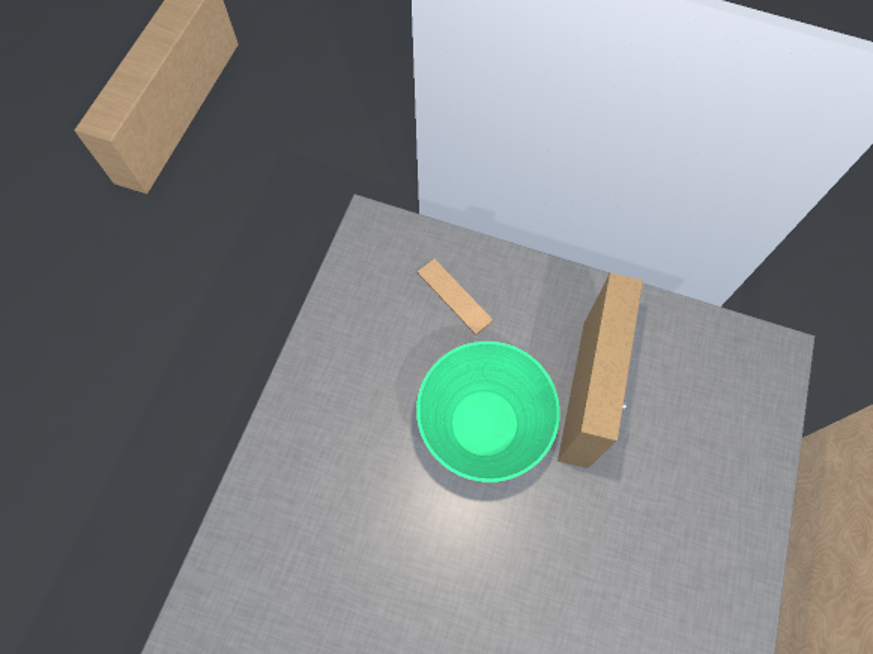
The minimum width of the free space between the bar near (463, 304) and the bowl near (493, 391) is 2.8 inches.
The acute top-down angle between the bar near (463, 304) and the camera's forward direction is 41 deg.
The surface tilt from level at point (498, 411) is 0 deg.
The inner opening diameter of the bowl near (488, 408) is 7.1 inches.
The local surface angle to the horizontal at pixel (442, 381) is 61 deg.
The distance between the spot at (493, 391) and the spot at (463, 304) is 5.6 inches.
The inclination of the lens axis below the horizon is 69 deg.
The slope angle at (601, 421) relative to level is 0 deg.
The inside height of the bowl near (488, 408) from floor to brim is 3.1 inches.
